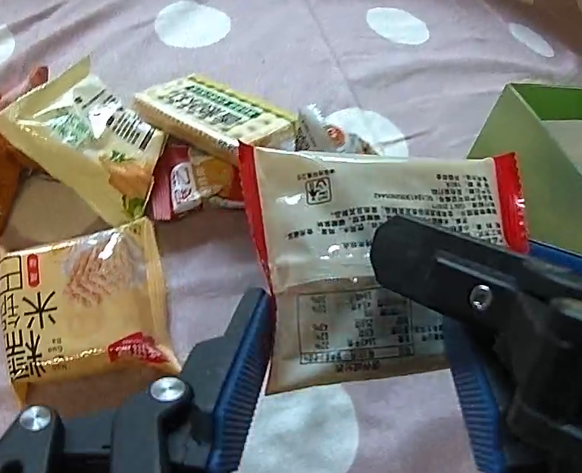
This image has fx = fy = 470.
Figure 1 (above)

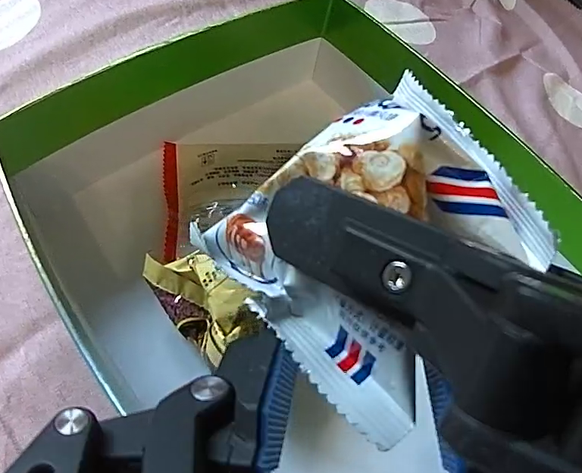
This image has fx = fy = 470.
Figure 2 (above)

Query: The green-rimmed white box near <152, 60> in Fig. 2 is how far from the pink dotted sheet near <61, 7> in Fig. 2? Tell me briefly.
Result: About 17.9 centimeters, straight-line.
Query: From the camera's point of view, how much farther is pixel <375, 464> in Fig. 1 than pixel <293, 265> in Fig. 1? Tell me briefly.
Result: About 6.2 centimeters.
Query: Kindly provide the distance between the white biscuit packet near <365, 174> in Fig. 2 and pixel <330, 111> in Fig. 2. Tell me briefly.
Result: 20.4 centimeters
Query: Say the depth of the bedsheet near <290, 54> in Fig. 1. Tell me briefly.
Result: 36.3 centimeters, roughly.
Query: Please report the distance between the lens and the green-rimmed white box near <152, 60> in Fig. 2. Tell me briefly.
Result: It's about 20.1 centimeters away.
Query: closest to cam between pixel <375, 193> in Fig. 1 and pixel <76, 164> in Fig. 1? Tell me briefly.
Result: That's pixel <375, 193> in Fig. 1.
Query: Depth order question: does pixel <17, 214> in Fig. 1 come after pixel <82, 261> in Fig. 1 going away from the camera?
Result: yes
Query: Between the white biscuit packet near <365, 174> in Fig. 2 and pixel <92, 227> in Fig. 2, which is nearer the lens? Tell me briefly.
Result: The white biscuit packet near <365, 174> in Fig. 2, I think.
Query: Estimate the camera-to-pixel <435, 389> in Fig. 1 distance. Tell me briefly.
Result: About 21.4 centimeters.
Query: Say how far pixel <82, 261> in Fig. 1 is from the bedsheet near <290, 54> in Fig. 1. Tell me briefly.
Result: 24.9 centimeters or so.
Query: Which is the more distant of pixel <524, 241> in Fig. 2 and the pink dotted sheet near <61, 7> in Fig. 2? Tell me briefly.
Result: That's the pink dotted sheet near <61, 7> in Fig. 2.
